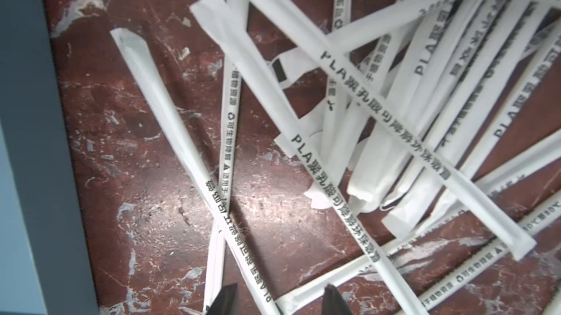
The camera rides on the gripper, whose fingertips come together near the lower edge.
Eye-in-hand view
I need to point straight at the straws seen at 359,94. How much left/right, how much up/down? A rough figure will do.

Right: 4 cm; up: 6 cm.

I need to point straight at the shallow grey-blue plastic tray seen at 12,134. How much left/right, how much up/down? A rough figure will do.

Left: 13 cm; up: 5 cm.

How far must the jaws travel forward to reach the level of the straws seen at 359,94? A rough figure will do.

Approx. 6 cm.

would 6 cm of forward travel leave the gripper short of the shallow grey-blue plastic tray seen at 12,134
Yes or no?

No.

